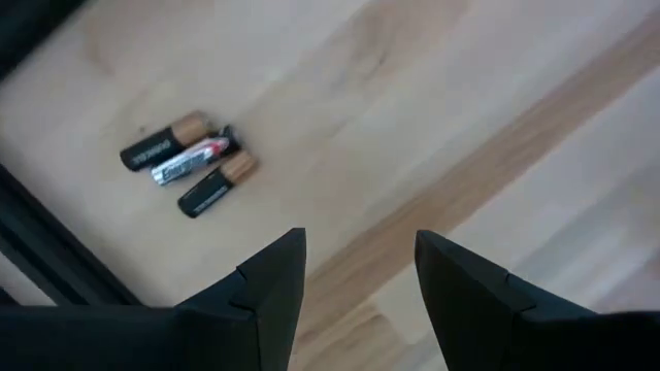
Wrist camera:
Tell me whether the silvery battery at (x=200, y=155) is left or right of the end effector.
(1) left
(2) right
(1) left
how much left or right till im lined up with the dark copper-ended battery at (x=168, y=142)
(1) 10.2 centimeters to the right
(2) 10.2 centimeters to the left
(2) 10.2 centimeters to the left
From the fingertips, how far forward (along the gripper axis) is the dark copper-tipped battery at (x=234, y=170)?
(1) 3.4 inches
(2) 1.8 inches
(1) 3.4 inches
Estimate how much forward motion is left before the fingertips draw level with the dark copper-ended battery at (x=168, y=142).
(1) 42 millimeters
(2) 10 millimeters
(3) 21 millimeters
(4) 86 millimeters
(4) 86 millimeters
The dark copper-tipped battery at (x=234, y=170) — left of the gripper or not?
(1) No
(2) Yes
(2) Yes
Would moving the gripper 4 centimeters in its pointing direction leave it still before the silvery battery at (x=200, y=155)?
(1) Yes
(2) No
(1) Yes
